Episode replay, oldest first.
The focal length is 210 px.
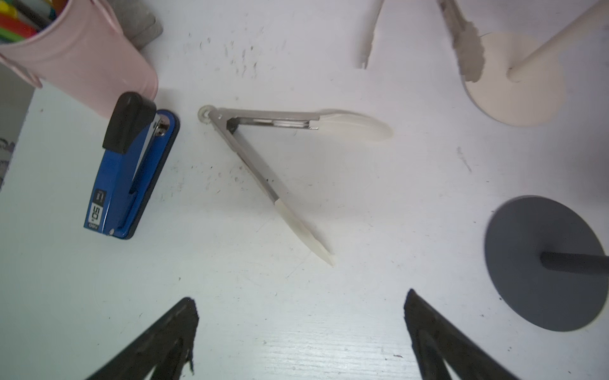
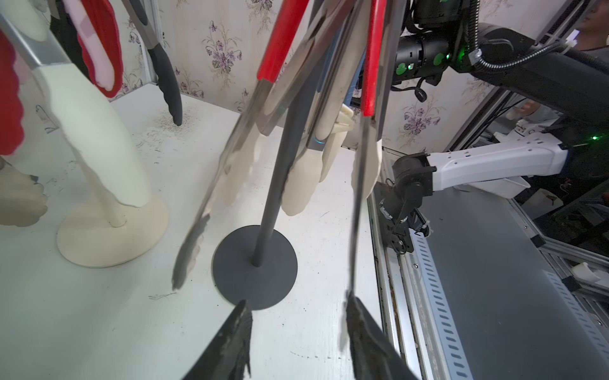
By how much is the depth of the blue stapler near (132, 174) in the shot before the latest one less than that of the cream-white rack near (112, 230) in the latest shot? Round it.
10 centimetres
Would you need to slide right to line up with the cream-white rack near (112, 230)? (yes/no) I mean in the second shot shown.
no
